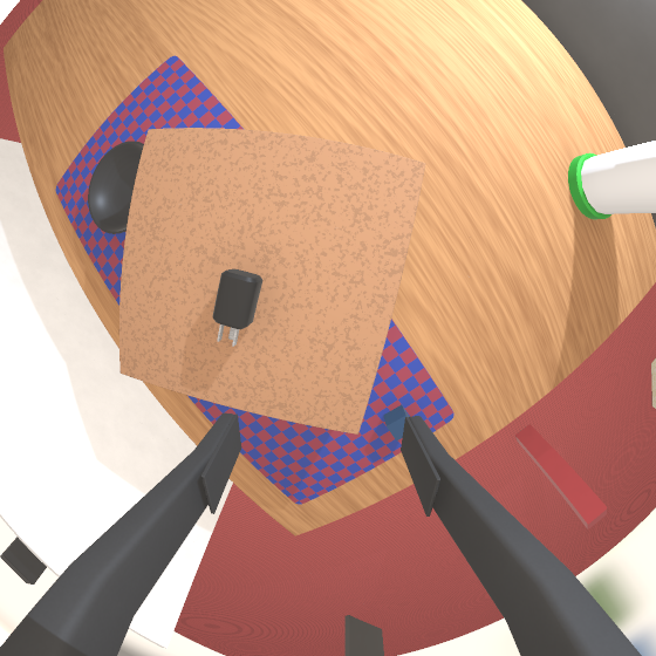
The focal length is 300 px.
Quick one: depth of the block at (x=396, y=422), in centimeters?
It's 32.4 cm away.
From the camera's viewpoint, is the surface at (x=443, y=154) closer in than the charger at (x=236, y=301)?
No
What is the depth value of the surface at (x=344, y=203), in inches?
The surface at (x=344, y=203) sits about 8.5 in away.
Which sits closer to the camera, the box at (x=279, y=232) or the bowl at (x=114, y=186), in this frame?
The box is closer.
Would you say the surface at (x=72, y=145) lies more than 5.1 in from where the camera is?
Yes
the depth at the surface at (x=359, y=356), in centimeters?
Estimated at 24.6 cm.
